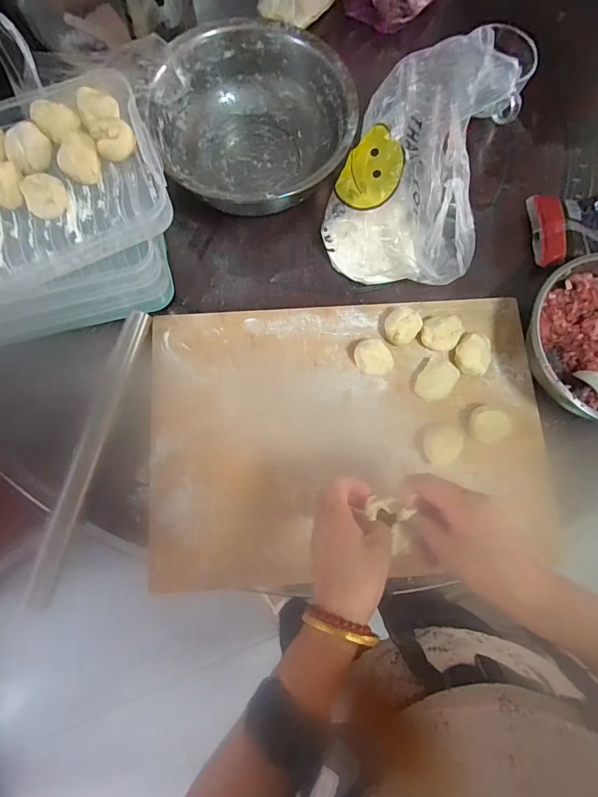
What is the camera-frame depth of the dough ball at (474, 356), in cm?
54.7
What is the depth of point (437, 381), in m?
0.53
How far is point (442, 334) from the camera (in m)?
0.54
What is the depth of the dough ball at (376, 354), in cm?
54.2
